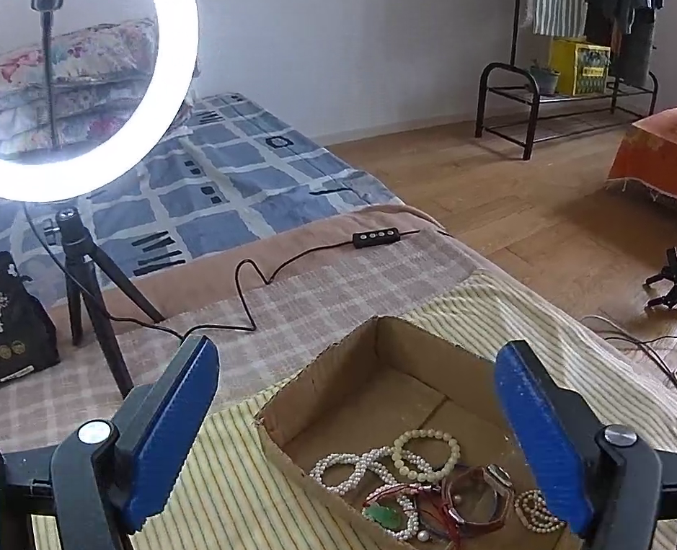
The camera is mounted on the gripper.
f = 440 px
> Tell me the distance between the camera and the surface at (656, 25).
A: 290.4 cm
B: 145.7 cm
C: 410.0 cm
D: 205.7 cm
D
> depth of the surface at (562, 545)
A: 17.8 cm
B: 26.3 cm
B
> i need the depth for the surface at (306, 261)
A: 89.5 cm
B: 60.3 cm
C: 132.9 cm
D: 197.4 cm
B
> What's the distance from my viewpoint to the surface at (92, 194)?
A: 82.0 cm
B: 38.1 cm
A
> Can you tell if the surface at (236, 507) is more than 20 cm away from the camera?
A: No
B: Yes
B
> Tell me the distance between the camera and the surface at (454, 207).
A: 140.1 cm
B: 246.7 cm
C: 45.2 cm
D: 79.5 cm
A
